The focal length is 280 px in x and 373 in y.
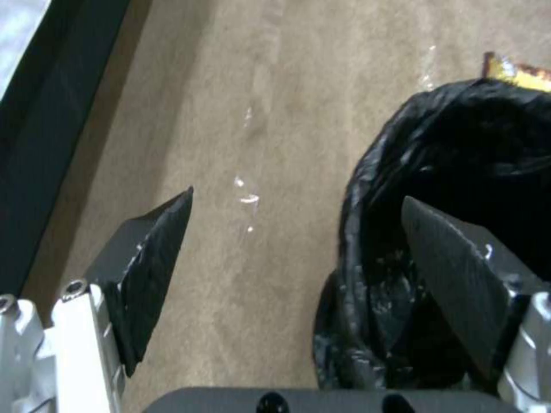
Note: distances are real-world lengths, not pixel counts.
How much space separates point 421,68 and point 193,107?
49.9cm

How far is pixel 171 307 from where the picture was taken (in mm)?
448

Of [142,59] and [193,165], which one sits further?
[142,59]

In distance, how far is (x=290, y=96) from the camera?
1.935ft

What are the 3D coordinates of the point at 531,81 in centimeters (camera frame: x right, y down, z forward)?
(54.4, -19.7, 58.7)

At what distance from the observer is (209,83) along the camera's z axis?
0.604 meters

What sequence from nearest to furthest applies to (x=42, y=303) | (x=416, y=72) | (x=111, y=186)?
(x=42, y=303) < (x=111, y=186) < (x=416, y=72)

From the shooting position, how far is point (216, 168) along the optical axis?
53.3cm

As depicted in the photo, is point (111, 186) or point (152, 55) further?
point (152, 55)

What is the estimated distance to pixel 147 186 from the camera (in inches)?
20.47

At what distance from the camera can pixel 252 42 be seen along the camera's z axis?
641 mm

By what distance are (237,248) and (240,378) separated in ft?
0.506

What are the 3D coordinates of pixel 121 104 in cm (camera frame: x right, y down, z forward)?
(-32.0, -15.8, 58.3)

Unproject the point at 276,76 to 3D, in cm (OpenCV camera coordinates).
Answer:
(0.4, -21.0, 60.8)

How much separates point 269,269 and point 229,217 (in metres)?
0.102

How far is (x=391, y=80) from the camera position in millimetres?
604

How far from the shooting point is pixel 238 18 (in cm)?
66.7

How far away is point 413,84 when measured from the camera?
60.0cm

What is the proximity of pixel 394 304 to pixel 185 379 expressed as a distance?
0.333 metres

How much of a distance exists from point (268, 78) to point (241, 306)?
1.200 feet

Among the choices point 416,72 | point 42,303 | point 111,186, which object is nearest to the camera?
point 42,303

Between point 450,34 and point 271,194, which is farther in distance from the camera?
point 450,34

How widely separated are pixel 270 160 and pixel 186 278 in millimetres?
221
